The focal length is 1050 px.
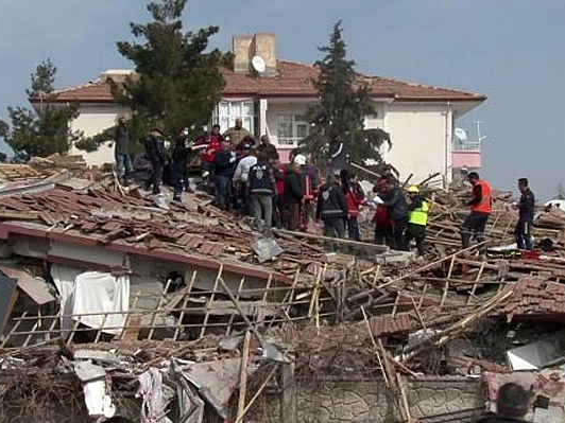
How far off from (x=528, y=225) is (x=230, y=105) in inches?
1117

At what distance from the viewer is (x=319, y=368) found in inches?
587

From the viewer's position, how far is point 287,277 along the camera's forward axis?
60.2ft

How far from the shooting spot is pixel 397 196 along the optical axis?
69.9ft

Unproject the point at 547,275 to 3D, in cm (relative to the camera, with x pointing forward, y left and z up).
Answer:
(1802, -453, -109)

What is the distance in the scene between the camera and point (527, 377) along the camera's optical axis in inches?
574

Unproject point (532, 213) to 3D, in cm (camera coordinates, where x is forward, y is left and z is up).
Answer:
(2145, -509, -4)

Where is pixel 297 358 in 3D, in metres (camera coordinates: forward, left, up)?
(14.90, -0.22, -2.09)

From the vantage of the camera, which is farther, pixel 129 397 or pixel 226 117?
pixel 226 117

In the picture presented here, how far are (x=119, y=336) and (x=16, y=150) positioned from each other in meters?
23.4

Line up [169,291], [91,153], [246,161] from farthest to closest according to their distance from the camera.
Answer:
[91,153] > [246,161] > [169,291]

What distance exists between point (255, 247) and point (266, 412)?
16.3 ft

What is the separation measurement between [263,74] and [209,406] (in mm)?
36748

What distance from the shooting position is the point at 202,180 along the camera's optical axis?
2597 cm

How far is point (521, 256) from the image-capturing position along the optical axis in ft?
64.7

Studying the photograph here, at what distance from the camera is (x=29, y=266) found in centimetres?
1935

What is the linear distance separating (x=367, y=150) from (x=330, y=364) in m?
27.8

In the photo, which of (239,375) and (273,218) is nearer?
(239,375)

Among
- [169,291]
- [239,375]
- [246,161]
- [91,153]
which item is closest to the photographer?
[239,375]

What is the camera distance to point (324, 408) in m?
14.9

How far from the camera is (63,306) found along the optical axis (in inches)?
734

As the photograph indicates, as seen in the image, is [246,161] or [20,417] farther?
[246,161]

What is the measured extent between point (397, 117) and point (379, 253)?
30.4 m
